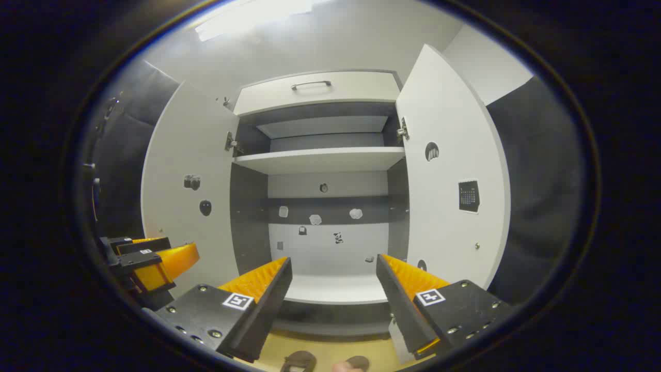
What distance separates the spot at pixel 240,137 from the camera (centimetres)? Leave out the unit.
42.2
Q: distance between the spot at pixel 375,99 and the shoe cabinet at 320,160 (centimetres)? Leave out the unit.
23.6
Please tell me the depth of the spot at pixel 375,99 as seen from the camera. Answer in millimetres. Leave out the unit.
362
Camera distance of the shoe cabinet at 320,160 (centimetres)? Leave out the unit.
43.3
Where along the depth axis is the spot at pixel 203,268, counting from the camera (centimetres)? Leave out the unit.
24.1
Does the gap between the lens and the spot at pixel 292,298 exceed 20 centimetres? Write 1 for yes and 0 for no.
1
